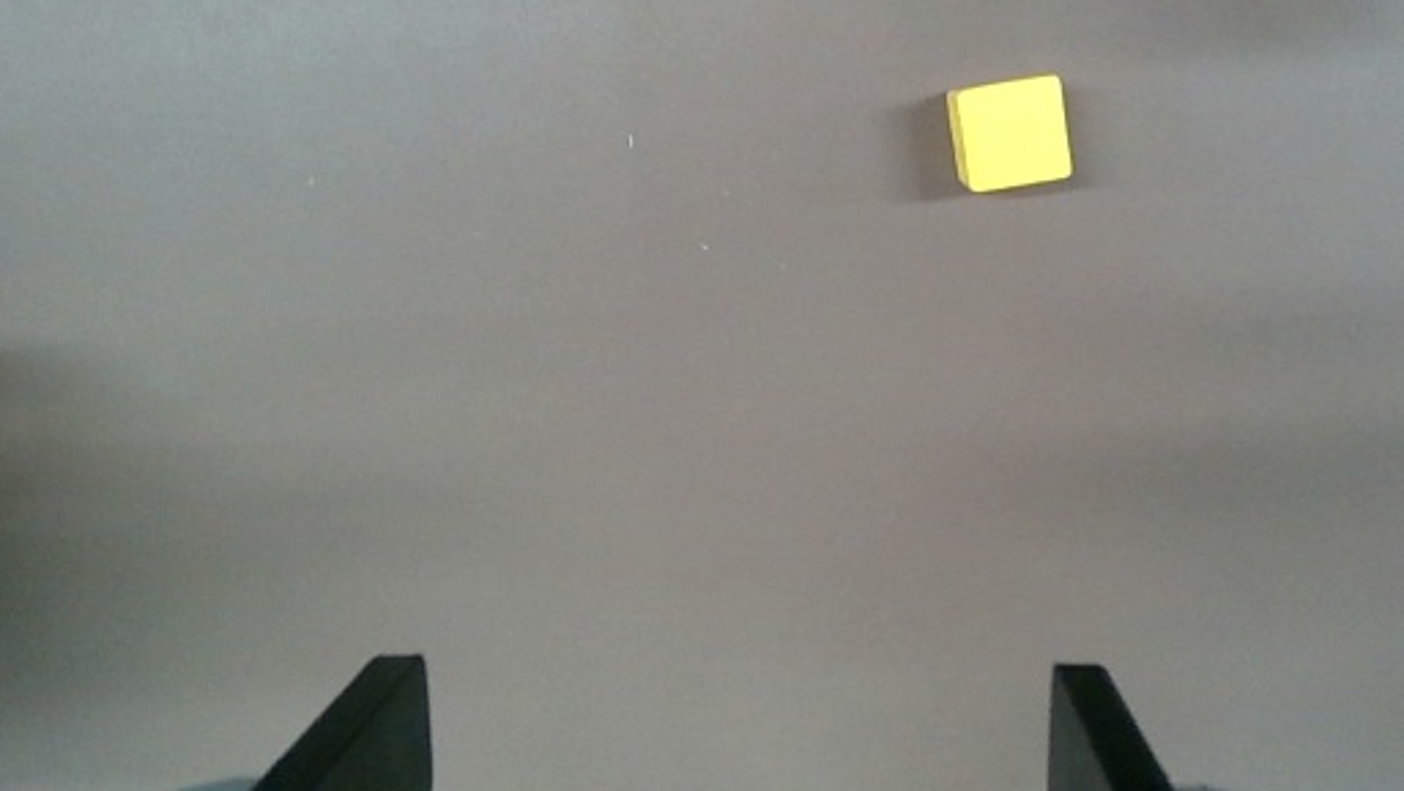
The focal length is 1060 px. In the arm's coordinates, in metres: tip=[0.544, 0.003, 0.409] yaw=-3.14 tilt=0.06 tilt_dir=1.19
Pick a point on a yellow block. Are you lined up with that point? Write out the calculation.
Yellow block: pixel (1011, 124)
Going straight down, the gripper lands at: (810, 282)
Offset right in the image ≈ 0.098 m
Offset up in the image ≈ 0.083 m
Image right, in the arm's axes = (cos(yaw), sin(yaw)) = (cos(-3.14), sin(-3.14)) = (-1.000, -0.002)
Image up, in the arm's axes = (-sin(yaw), cos(yaw)) = (0.002, -1.000)
Move = offset right × image right + offset up × image up = 0.098 × (-1.000, -0.002) + 0.083 × (0.002, -1.000) = (-0.098, -0.083) m
Goal = tip + move = (0.544, 0.003) + (-0.098, -0.083) = (0.446, -0.080) m
Length of the move = √((-0.098)² + (-0.083)²) = 0.128 m
Lined up (within 0.02 m)? 0.128 ≥ 0.02, so no
